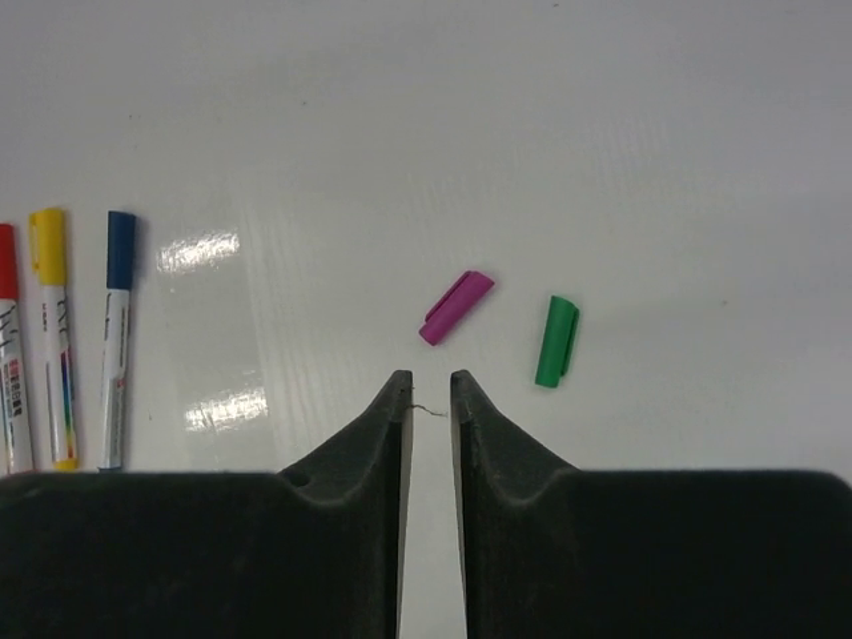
Scanning the picture left to right like English text, which would you reach first, the yellow cap @ (49,245) or the magenta cap @ (455,306)? Answer: The yellow cap.
In an upside-down mirrored copy of this picture, flipped only top to bottom, which half holds the red cap @ (7,260): left or right? Answer: Left.
When the yellow cap @ (49,245) is pulled away from the magenta cap @ (455,306), which side of the yellow cap @ (49,245) goes first, right or left? Answer: Left.
Tallying items from right to left across the image, does the green cap @ (558,341) get tallied before the blue cap @ (121,252)? Answer: Yes.
